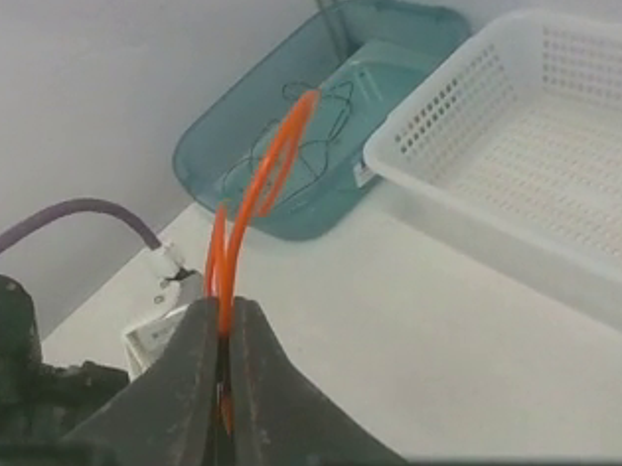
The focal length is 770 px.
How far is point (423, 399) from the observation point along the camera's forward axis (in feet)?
2.337

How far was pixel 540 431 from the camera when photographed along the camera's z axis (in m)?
0.663

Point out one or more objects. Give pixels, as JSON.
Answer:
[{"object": "orange strand", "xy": [226, 265]}]

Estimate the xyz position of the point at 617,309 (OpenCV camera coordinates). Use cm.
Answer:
(25.7, 6.3, 67.6)

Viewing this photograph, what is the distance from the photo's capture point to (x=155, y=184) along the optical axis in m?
1.034

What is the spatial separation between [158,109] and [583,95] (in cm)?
50.9

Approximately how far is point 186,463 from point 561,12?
0.848m

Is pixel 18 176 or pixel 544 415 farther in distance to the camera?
pixel 18 176

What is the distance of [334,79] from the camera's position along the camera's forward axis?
3.527 ft

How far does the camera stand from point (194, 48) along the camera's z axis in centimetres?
98.8

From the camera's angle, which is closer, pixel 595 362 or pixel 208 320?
pixel 208 320

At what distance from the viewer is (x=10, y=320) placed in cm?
37.4

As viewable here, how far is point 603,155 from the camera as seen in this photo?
822mm

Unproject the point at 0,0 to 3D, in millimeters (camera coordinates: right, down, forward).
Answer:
(-333, -251, 795)

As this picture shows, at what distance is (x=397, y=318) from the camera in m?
0.780

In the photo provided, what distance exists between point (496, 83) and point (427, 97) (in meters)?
0.099

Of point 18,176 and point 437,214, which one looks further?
point 18,176

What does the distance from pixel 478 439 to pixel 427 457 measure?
0.046 metres
